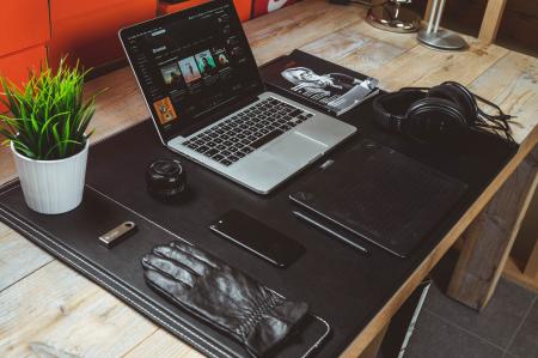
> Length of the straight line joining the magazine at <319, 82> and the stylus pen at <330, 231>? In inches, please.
Roughly 20.5 in.
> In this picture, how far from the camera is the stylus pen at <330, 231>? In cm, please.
Roughly 152.4 cm from the viewpoint.
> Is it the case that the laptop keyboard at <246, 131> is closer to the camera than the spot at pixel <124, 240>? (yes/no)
No.
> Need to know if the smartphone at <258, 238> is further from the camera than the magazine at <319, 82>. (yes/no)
No.
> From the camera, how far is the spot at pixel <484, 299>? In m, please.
Roughly 2.583 m from the viewpoint.
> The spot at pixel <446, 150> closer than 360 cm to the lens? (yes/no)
Yes.
